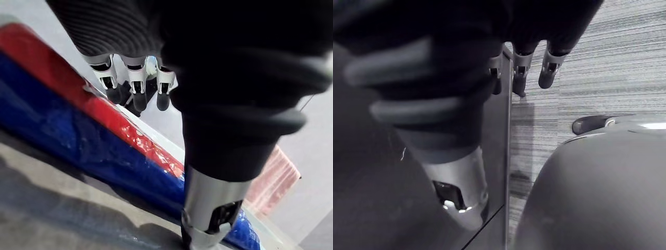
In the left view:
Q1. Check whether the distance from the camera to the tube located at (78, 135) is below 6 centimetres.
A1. No

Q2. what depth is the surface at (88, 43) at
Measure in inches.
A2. 3.1

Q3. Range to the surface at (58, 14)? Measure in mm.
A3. 65

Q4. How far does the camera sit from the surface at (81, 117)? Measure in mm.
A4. 89

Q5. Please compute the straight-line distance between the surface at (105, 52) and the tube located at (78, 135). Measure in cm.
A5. 4.8

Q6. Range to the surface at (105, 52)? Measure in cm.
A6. 8.4

